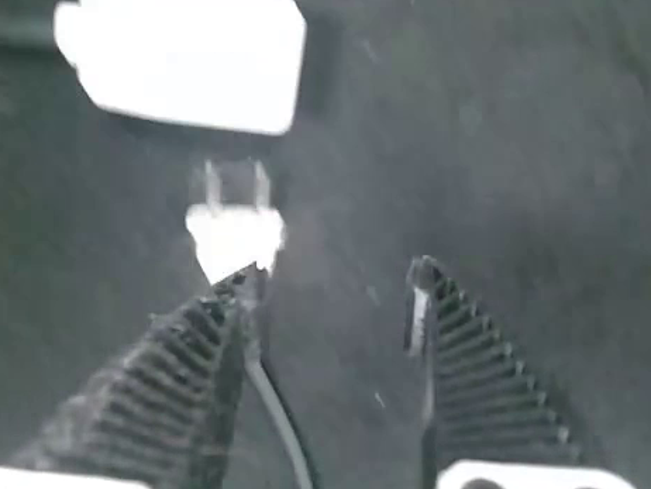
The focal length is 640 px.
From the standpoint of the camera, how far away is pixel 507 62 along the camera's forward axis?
0.162 metres

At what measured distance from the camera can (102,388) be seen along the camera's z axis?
93mm

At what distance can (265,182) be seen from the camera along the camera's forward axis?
0.173 meters

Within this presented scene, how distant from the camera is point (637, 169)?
0.173 m

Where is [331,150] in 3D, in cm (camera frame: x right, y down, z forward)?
(0.2, -2.5, 17.0)

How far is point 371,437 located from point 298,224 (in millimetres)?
72

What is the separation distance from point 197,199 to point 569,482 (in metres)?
0.122

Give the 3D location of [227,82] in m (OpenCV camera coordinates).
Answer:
(-0.023, -0.038, 0.148)

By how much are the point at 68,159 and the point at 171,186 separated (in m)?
0.028

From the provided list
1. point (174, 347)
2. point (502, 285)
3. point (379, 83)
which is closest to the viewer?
point (174, 347)

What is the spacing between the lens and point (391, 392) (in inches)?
7.73

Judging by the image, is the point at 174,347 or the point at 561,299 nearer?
the point at 174,347

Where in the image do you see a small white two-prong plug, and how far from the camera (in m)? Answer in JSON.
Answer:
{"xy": [236, 233], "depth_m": 0.177}

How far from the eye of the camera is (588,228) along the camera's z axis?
0.586 feet

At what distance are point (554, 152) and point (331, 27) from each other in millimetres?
68

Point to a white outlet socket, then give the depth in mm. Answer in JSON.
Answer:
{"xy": [185, 54], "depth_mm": 144}

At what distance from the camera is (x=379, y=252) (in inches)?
7.11

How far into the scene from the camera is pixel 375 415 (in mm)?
199

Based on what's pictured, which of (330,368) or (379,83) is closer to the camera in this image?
(379,83)
